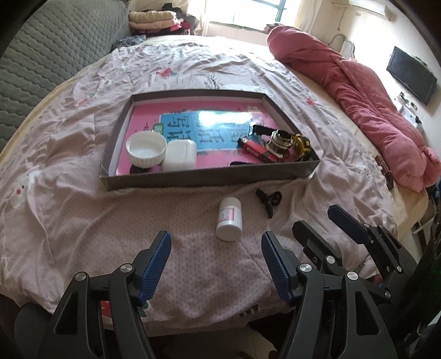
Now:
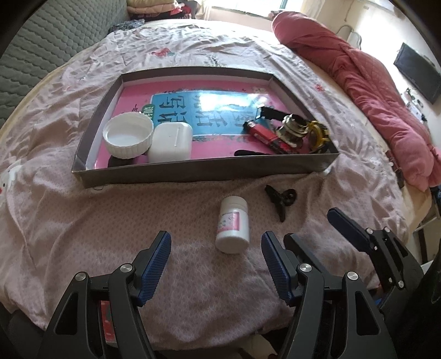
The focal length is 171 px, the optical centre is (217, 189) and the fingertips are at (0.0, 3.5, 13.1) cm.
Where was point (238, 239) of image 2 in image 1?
[233, 227]
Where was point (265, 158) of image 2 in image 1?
[255, 167]
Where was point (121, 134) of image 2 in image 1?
[141, 148]
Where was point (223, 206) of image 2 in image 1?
[222, 205]
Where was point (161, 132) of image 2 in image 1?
[172, 147]
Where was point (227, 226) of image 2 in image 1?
[224, 217]
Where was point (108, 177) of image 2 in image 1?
[130, 182]
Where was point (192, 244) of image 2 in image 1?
[198, 233]
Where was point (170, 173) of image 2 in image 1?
[180, 179]
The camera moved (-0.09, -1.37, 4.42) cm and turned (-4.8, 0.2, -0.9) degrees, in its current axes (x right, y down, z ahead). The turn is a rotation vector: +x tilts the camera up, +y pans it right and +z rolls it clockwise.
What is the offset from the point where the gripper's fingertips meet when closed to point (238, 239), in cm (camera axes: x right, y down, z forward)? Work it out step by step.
Same point in image 1: (233, 227)
Lens distortion: small
Corrected for the turn = (233, 227) rotated by (4.8, -0.2, 0.9) degrees = (232, 212)
Disparity in y = 212 - 239 = -27 px
Pixels from centre = 212 - 189 = 23 px
Depth = (focal length * move down - pixels from centre * move ahead) / disparity = (171 * (-1.37) - 23 * 4.42) / (-27) = (-234.27 - 101.66) / (-27) = -335.93 / (-27) = 12.4 cm
Right of the camera: about 1.5 cm
Down from the camera: about 3.8 cm
Offset = (right, down, depth) - fingertips = (1.5, 3.8, 12.4) - (0.0, 3.5, 13.1) = (1.5, 0.3, -0.7) cm
Between the fingers? yes
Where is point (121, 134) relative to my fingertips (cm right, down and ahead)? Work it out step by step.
Same point in image 1: (141, 148)
Lens distortion: too large to triangulate
Estimated depth: about 13.6 cm
Right of the camera: about -9.0 cm
Down from the camera: about -5.1 cm
Offset = (right, down, depth) - fingertips = (-9.0, -5.1, 13.6) - (0.0, 3.5, 13.1) = (-9.0, -8.6, 0.5) cm
Between the fingers? no
